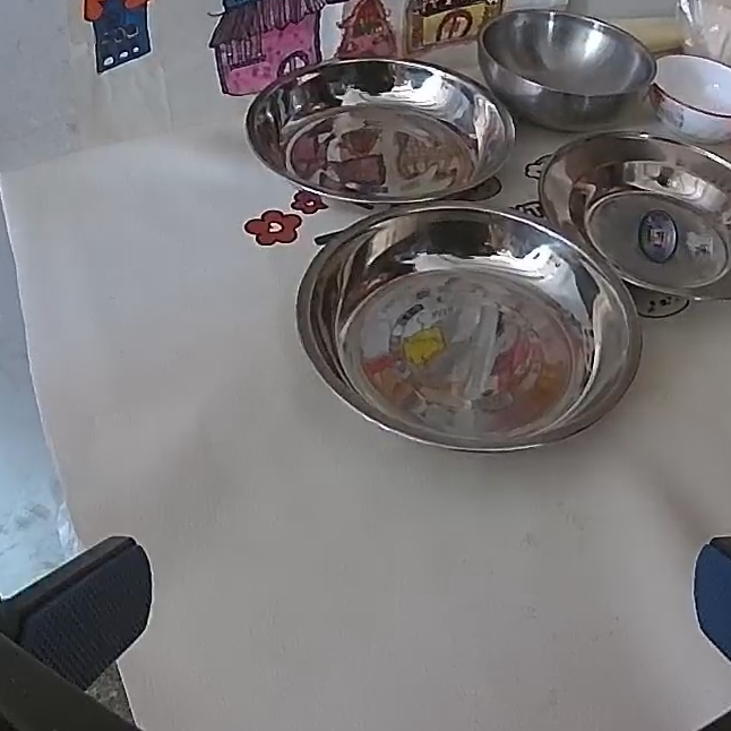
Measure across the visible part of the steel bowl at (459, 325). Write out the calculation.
True size ~ 16.2 cm
Edges: (299, 327), (638, 327)
Apparent size = 638 - 299 = 339 px
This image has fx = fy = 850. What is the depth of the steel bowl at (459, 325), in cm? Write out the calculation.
Depth = focal length * true size / apparent size = 850 * 16.2 / 339 = 40.6 cm
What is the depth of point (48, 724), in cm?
6.5
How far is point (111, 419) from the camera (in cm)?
37.7
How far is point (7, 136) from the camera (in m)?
0.494
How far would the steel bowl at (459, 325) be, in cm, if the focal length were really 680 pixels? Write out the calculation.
Depth = focal length * true size / apparent size = 680 * 16.2 / 339 = 32.5 cm
